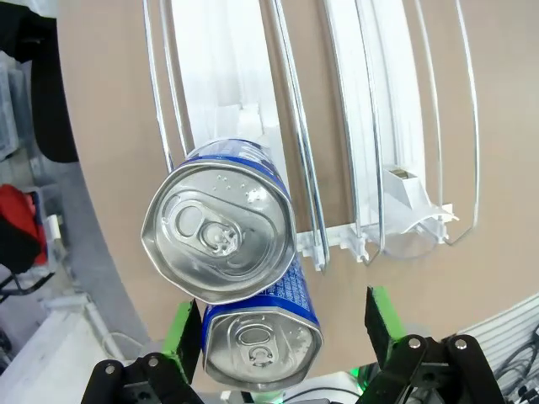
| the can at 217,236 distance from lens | 9.8 centimeters |
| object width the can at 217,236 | 5.2 centimeters |
